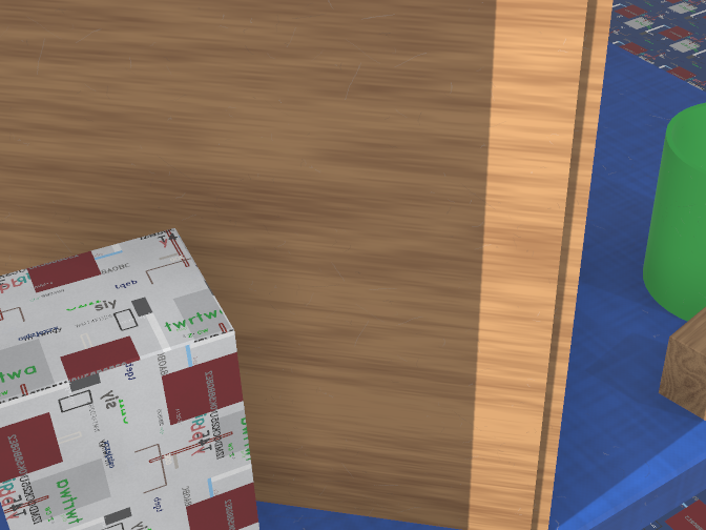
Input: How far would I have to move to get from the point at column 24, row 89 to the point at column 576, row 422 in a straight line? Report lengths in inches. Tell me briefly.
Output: Estimated: 12 inches.
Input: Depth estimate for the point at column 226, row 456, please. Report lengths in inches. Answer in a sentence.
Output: I'd estimate 16 inches.
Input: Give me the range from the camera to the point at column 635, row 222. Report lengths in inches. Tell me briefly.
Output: 26 inches, roughly.
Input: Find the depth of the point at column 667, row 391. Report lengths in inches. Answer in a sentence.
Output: Its depth is about 22 inches.
